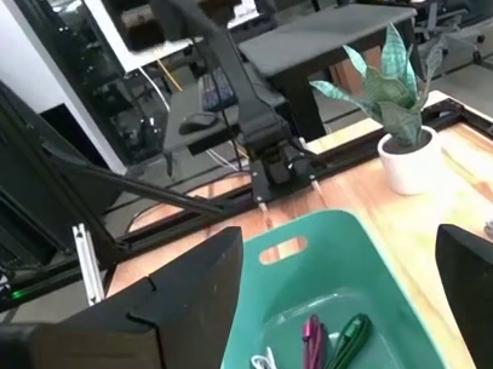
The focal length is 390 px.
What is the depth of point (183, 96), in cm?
141.6
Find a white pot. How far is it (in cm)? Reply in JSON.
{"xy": [408, 167], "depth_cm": 60.1}
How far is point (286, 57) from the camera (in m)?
1.127
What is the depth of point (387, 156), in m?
0.614
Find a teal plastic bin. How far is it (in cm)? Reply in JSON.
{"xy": [332, 282], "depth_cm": 49.5}
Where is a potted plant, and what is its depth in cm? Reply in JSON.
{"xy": [391, 102], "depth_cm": 54.5}
